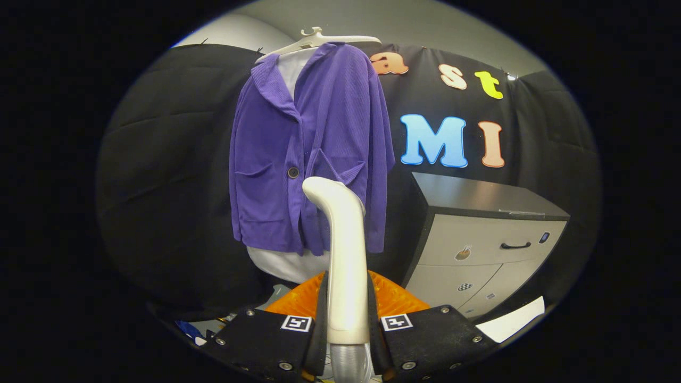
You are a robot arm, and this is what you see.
Does the white garment @ (282, 263) appear closer to the camera than the cabinet @ (479, 239) in this picture?
no
Does pixel (383, 189) appear closer to the camera than pixel (444, 163) in this picture?
yes
Does pixel (206, 135) appear closer to the camera than the purple jacket @ (313, 155) in this picture?
no
Does pixel (400, 136) appear closer to the camera than pixel (465, 183) in this picture?
no
Does pixel (240, 180) appear closer to the camera than pixel (227, 174) in this picture?
yes
